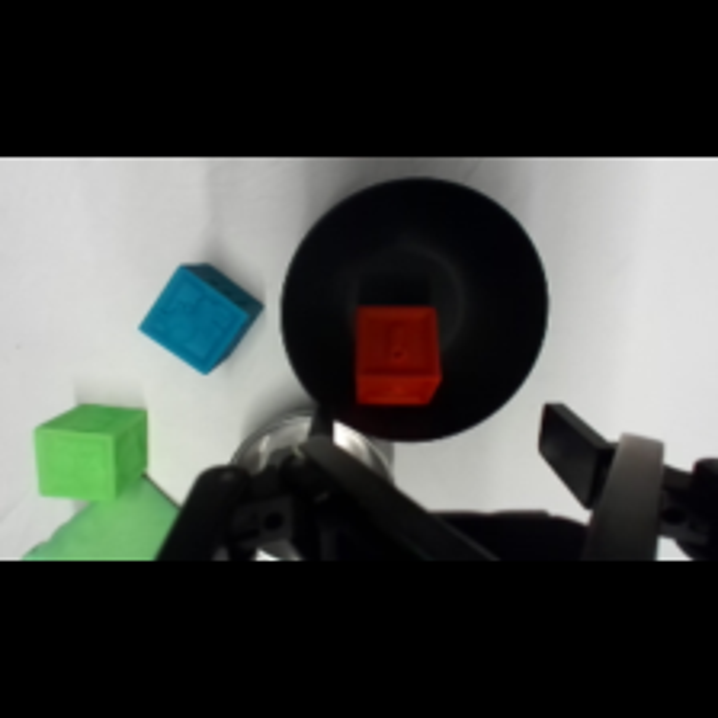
object width the red cube at pixel (395,357) = 5 centimeters
the black bowl at pixel (482,258) depth = 28 centimeters
the blue cube at pixel (200,318) range from camera = 26 centimeters
measured depth of the red cube at pixel (395,357) = 26 centimeters
